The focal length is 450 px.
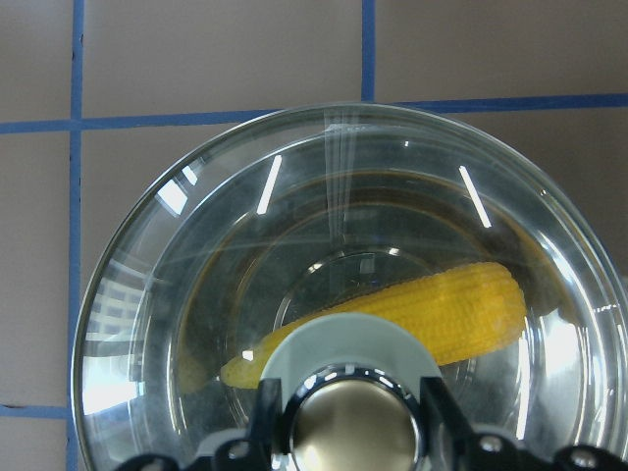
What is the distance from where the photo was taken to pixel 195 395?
9.52 inches

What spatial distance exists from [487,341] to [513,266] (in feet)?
0.142

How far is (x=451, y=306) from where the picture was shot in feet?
0.802

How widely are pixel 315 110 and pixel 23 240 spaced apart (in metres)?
0.308

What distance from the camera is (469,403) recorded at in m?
0.255

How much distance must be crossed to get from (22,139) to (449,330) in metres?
0.377

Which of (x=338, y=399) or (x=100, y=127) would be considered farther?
(x=100, y=127)

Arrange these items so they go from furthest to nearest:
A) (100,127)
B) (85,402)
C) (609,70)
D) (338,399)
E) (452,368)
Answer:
(100,127) → (609,70) → (452,368) → (85,402) → (338,399)

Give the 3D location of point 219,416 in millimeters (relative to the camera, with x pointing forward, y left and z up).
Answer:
(250, 56, -102)

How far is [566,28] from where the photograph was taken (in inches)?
13.26

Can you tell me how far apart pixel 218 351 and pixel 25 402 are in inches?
9.16

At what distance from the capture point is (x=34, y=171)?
38.2 centimetres

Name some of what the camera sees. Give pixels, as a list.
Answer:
- clear glass lid [197, 255]

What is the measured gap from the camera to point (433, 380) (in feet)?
0.497

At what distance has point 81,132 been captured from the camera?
379mm

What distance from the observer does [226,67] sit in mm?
367

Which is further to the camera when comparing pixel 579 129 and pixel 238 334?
pixel 579 129

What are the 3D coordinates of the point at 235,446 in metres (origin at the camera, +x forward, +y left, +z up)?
(0.110, 0.021, -0.052)
